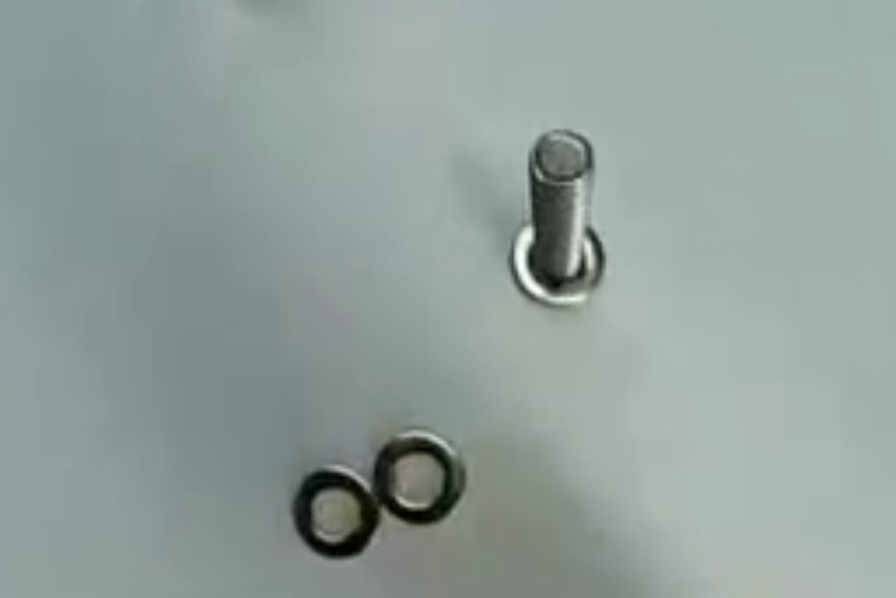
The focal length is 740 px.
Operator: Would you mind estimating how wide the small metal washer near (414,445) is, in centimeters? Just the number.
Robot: 2.0
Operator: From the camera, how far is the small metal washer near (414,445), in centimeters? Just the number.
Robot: 15.6
